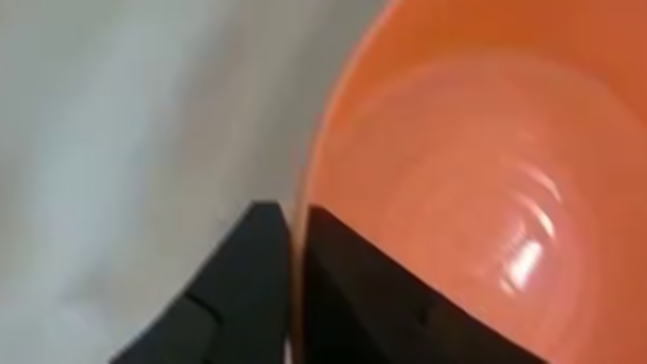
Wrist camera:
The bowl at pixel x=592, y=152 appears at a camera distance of 0.16 m.
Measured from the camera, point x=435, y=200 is 0.15 m away.
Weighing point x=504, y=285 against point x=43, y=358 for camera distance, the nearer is point x=504, y=285.
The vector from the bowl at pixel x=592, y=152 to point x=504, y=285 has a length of 0.03 m.
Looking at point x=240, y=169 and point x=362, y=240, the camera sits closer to point x=362, y=240.
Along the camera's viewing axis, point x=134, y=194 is 0.31 m out.
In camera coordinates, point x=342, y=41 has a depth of 0.38 m.
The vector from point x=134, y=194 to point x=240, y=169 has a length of 0.06 m.
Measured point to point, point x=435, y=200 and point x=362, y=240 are 0.06 m apart.
